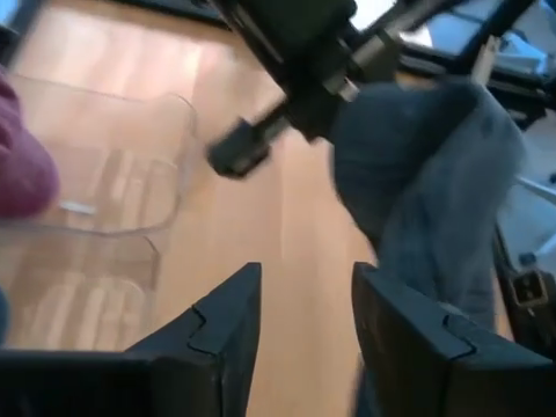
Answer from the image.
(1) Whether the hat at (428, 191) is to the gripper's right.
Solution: yes
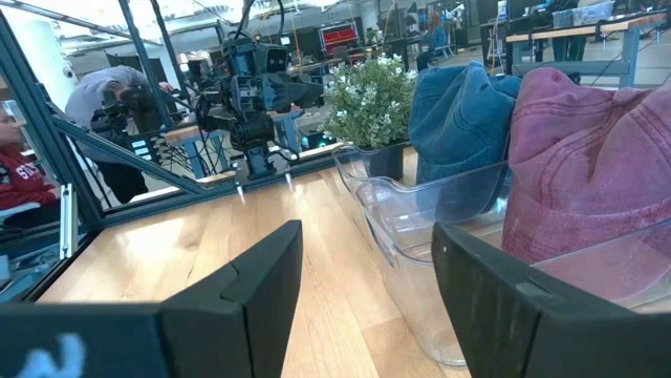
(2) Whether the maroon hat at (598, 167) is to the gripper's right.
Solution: yes
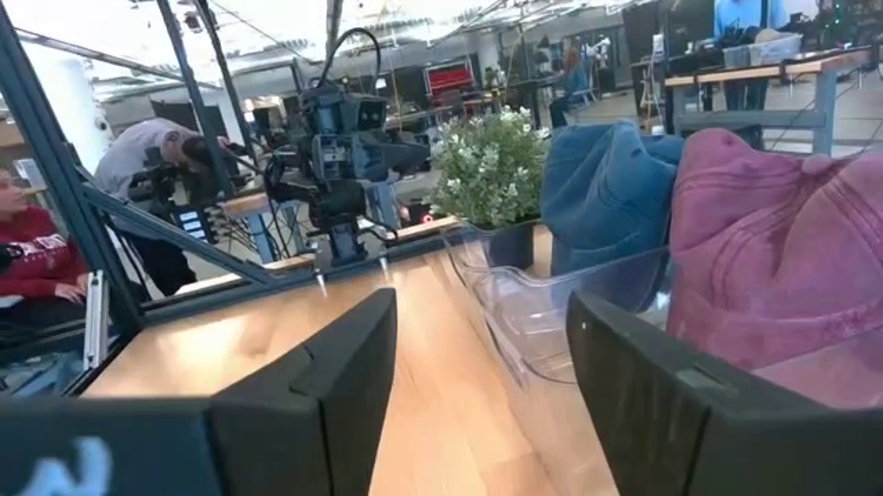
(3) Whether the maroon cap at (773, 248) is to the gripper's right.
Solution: yes
